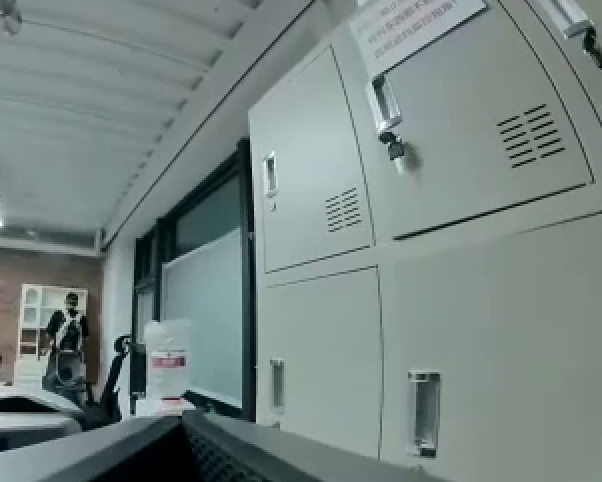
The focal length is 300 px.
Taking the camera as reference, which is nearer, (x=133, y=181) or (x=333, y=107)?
(x=333, y=107)

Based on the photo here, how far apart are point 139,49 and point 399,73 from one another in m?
1.687

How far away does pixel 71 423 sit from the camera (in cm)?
15.5

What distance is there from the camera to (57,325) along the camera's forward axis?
290.9 cm

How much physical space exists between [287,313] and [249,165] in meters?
1.597

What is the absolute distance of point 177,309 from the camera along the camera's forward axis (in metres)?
2.594

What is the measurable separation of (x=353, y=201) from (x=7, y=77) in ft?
7.341

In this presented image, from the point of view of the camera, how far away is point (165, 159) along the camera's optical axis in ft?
7.617

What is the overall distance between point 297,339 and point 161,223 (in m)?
3.034

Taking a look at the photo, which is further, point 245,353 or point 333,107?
point 245,353

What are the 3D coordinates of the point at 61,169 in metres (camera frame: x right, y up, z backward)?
(-2.273, 0.787, -2.309)

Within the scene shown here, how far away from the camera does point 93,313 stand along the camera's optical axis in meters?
3.711

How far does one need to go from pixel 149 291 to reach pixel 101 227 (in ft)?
5.058

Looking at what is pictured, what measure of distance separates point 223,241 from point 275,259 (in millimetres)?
1669

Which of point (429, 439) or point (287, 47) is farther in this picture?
point (287, 47)

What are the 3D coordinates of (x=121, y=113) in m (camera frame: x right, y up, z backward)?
(-1.262, 1.007, -1.905)

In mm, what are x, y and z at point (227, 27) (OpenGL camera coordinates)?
(-324, 1210, -1510)

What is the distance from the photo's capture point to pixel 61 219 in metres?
3.310

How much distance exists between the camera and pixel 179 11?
1.330 m

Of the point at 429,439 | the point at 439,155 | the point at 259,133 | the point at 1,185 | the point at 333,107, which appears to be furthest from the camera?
the point at 1,185

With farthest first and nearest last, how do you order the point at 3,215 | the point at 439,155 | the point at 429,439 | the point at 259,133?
the point at 3,215, the point at 259,133, the point at 439,155, the point at 429,439

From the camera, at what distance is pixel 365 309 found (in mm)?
465

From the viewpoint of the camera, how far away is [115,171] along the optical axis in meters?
2.589
